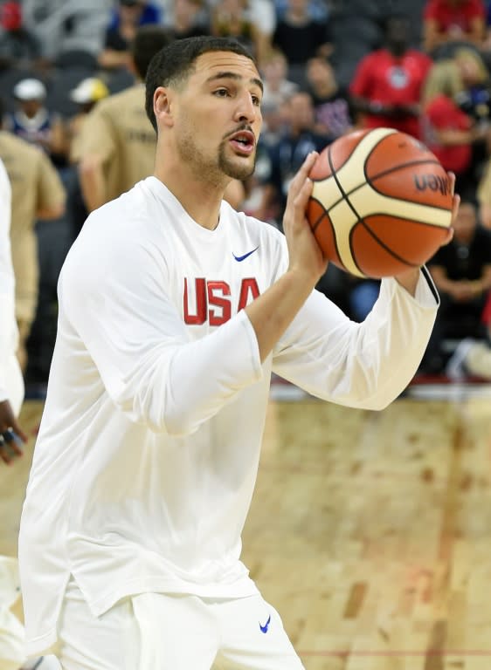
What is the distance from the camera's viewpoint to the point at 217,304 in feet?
9.16

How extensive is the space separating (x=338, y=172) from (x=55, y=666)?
229 centimetres

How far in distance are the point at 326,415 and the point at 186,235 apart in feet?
20.7

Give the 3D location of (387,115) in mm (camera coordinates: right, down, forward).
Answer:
(1268, -1963, 11414)

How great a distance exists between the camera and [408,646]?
4660mm

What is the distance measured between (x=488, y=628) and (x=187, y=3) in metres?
9.23

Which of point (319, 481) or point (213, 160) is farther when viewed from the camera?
point (319, 481)

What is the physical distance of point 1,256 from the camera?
4055mm

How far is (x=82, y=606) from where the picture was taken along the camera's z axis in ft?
8.94

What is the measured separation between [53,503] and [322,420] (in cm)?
614

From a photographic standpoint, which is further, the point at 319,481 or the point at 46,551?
the point at 319,481

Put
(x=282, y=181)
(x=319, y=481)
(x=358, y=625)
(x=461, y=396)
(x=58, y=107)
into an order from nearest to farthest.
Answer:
1. (x=358, y=625)
2. (x=319, y=481)
3. (x=461, y=396)
4. (x=282, y=181)
5. (x=58, y=107)

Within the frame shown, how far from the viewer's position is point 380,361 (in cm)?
281

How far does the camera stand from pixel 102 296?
2.54 meters

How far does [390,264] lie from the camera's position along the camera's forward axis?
8.16 ft

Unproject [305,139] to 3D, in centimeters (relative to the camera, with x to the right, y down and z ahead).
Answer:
(53, -173, 1127)

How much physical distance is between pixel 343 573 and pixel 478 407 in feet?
12.8

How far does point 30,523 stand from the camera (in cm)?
284

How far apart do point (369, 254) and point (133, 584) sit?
0.87m

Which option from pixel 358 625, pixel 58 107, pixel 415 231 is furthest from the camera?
pixel 58 107

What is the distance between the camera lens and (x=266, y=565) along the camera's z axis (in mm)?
5676

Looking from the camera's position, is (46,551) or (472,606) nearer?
(46,551)

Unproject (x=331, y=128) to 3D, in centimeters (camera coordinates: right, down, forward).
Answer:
(80, -192, 1188)
